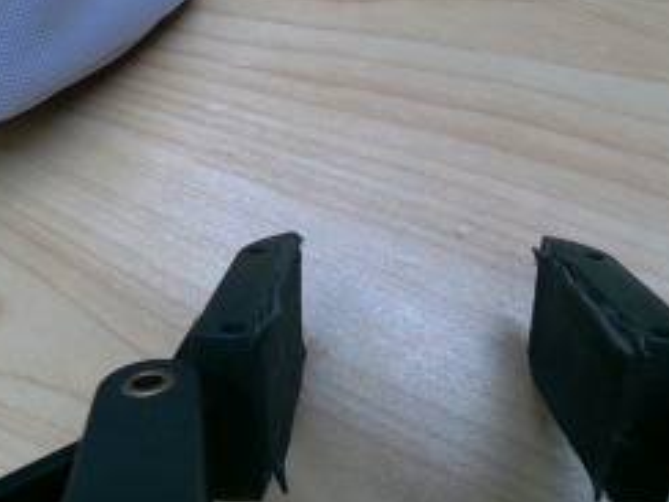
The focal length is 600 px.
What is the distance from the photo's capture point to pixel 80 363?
0.110 m

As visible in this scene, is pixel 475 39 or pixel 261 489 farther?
pixel 475 39

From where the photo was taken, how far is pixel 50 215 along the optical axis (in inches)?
5.06

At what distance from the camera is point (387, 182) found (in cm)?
12.8

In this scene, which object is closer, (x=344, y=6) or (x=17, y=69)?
(x=17, y=69)

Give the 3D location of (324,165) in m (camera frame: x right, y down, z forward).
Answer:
(-0.002, -0.019, 0.132)

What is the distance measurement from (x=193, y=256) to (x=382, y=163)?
4.5 cm

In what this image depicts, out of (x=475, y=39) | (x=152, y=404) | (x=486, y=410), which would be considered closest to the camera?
(x=152, y=404)

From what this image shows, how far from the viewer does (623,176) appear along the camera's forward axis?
0.126 meters

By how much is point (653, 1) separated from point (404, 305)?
0.376 feet

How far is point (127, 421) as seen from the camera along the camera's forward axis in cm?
6.0

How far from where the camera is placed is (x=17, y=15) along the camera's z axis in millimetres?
117

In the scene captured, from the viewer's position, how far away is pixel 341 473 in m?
0.098

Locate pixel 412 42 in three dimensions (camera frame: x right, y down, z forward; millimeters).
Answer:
(20, -53, 151)

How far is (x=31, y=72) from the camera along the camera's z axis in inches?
4.85

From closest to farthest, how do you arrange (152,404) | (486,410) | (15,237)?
(152,404), (486,410), (15,237)

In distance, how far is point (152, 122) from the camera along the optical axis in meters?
0.141

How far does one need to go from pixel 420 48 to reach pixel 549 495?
4.23 inches

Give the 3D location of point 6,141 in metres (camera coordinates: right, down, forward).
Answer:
(-0.074, -0.025, 0.140)

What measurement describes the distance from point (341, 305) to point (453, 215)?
0.031m

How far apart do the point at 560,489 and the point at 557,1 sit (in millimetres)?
126

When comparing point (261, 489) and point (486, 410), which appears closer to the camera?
point (261, 489)
